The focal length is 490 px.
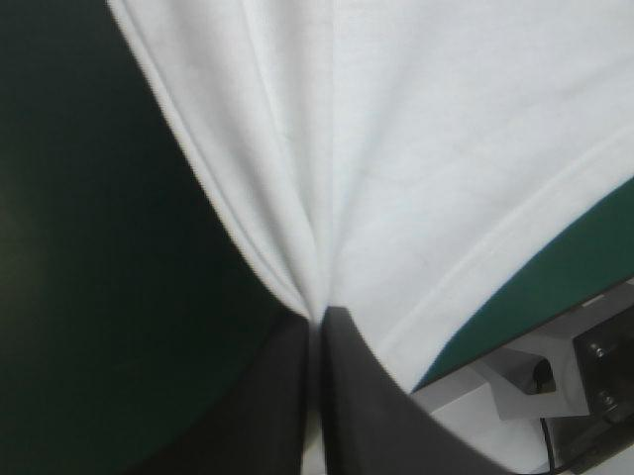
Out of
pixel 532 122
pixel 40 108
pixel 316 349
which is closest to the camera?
pixel 316 349

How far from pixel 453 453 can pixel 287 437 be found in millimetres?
22

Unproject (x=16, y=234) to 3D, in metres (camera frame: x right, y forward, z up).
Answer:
(-0.091, 0.153, -0.006)

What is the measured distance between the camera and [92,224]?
0.155 m

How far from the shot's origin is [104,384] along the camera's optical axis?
0.171 m

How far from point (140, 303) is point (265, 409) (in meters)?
0.107

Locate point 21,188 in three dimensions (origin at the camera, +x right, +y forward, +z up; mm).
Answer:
(-88, 150, 7)

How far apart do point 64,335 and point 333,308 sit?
0.333 feet

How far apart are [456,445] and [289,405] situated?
2.5 centimetres

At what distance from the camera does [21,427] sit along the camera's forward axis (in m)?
0.167

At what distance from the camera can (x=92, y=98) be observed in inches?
5.90

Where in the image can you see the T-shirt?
(396, 168)

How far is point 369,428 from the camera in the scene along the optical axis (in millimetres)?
69

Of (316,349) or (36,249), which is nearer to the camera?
(316,349)

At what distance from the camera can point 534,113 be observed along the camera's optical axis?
0.204m

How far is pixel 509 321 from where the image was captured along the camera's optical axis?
21.5cm

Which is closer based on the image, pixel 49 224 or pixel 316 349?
pixel 316 349

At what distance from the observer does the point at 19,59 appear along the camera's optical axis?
0.143 meters
